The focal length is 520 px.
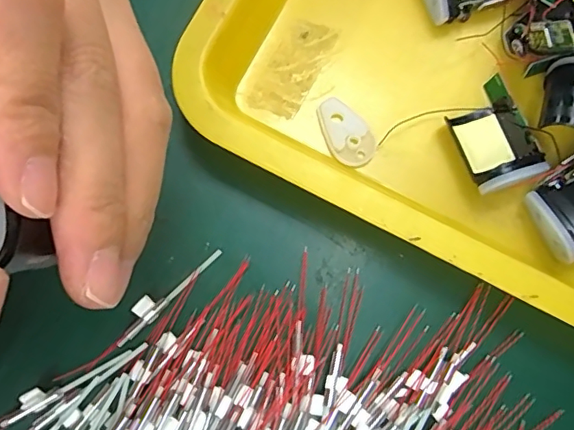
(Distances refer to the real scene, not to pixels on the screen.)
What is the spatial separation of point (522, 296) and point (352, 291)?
0.239ft

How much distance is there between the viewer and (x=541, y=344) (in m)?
0.235

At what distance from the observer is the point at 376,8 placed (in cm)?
26.4

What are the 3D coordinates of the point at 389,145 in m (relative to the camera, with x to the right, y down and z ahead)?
(0.050, -0.034, 0.251)

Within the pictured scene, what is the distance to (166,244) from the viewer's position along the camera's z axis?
246 mm

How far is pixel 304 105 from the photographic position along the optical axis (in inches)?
10.01

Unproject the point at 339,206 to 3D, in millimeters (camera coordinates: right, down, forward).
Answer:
(22, -4, 220)

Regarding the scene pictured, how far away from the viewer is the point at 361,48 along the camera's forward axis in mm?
263

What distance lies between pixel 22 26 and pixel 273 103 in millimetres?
168

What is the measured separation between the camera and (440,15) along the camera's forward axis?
25.3cm

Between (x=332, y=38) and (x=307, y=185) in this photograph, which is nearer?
(x=307, y=185)

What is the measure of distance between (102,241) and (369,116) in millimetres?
170

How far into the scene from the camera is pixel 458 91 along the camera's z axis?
0.842ft

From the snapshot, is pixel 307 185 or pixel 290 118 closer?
pixel 307 185

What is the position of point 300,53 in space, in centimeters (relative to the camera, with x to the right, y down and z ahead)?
(0.7, -8.0, 25.9)

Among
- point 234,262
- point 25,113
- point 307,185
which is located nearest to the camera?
point 25,113

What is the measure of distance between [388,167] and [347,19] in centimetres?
7.9

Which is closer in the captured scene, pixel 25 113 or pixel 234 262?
pixel 25 113

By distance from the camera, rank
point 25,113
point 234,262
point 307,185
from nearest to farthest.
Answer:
point 25,113, point 307,185, point 234,262

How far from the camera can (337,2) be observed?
0.263 m

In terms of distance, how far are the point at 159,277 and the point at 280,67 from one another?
11.6 centimetres

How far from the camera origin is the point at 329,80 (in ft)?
0.843

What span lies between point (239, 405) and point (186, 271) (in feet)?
0.209
